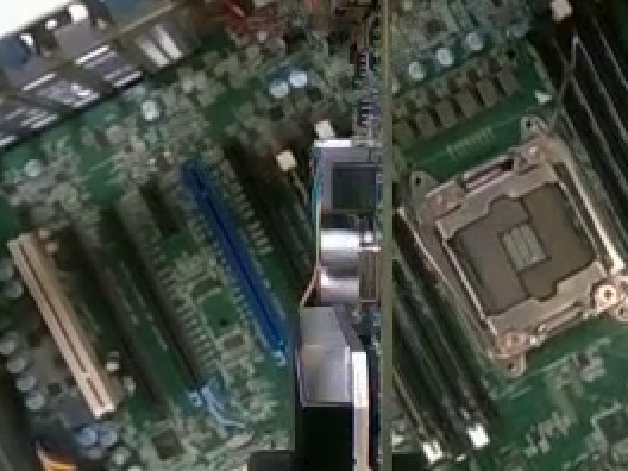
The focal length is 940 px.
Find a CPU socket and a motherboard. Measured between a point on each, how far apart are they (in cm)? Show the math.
CPU socket: at (517, 241), depth ≈ 41.6 cm
Motherboard: at (595, 360), depth ≈ 41.8 cm
Gap across the image ≈ 6.4 cm
Depth gap = 41.8 − 41.6 = 0.2 cm
Total distance = √(gap across the image² + depth gap²) = √(6.4² + 0.2²) = 6.4 cm
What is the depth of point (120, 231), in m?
0.416
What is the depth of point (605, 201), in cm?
41.7
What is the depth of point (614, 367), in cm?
41.8
